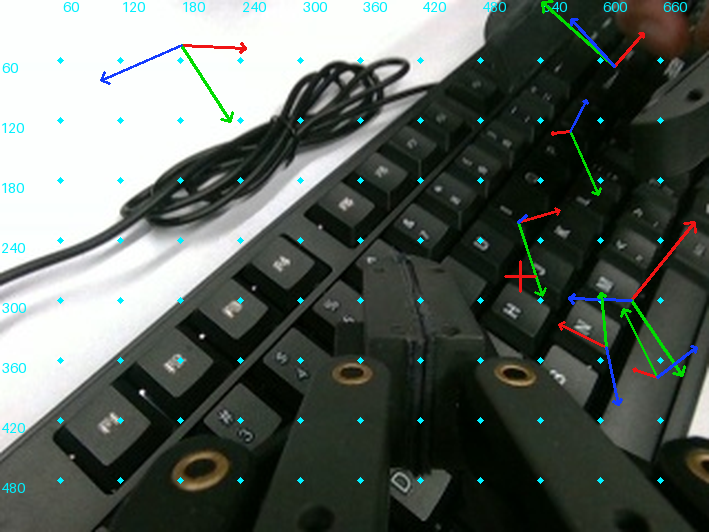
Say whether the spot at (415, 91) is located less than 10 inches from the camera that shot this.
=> Yes
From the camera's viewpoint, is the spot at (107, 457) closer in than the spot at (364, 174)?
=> Yes
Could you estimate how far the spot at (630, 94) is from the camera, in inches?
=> Approximately 8.1 inches
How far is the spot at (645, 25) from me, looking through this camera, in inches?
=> Approximately 5.9 inches
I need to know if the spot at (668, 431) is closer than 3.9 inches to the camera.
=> No
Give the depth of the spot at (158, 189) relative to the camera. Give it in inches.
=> Approximately 6.4 inches
